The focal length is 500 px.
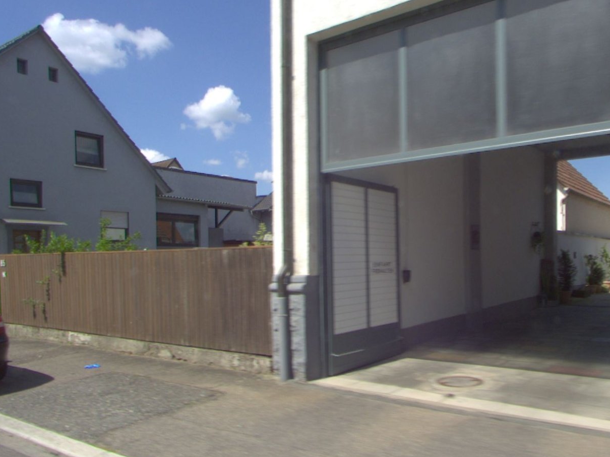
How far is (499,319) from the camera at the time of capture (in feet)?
34.6

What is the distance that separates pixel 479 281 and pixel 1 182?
16.8m

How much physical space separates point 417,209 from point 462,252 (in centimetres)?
183

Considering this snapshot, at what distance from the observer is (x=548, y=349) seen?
7.28 m

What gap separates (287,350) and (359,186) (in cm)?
230

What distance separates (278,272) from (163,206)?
64.2 ft

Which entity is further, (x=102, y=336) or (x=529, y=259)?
(x=529, y=259)

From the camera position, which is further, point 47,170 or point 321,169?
point 47,170

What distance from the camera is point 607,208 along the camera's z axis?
67.6 ft

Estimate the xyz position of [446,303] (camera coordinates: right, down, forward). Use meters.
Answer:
(2.63, 1.34, 8.97)

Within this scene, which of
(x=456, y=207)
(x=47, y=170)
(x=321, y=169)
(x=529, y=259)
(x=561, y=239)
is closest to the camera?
(x=321, y=169)

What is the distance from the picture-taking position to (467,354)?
728cm

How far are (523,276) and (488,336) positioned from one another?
3877 millimetres

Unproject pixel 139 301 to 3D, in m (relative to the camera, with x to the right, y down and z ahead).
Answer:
(-2.60, 1.13, 8.21)

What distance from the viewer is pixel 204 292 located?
7232mm

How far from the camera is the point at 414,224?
27.2ft

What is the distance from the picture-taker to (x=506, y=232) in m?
11.2

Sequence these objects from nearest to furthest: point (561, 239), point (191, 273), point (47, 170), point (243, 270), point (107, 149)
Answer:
point (243, 270) < point (191, 273) < point (561, 239) < point (47, 170) < point (107, 149)

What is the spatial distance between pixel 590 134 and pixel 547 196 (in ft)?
32.0

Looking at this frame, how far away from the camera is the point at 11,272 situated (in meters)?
11.0

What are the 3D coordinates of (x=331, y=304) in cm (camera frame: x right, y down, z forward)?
(34, 91, 618)

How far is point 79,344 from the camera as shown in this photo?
9.13m
